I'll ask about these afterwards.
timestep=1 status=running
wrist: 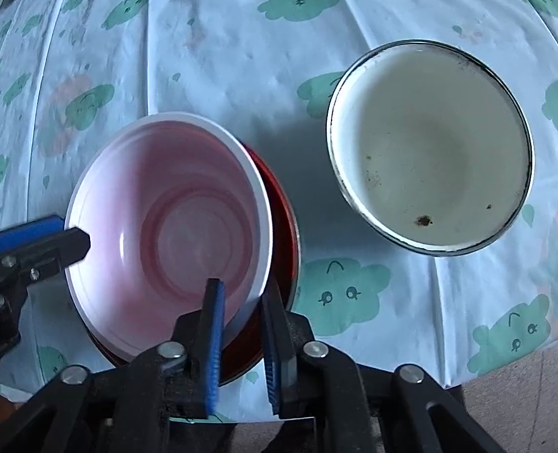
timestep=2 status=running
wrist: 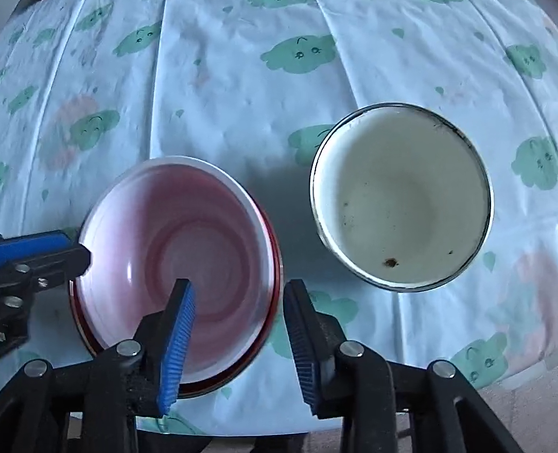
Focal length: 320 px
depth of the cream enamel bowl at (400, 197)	8in
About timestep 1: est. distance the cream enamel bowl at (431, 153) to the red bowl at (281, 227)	4in
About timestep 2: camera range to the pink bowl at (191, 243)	8in
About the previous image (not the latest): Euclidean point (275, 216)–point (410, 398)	3in
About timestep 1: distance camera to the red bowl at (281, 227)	5in
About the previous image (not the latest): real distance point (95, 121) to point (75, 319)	7in
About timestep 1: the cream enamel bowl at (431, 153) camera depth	7in
